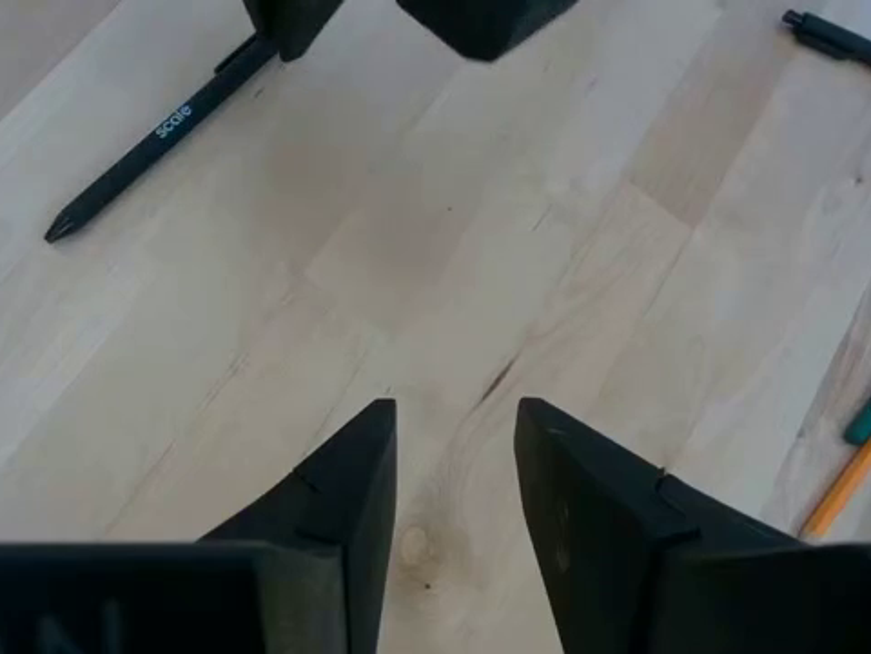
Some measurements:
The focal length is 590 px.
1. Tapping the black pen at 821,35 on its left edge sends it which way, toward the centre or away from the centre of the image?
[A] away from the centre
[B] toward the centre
[A]
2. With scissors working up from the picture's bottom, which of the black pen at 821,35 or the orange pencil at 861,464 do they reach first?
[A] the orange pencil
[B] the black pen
[A]
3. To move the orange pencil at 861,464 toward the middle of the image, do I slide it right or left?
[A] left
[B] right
[A]
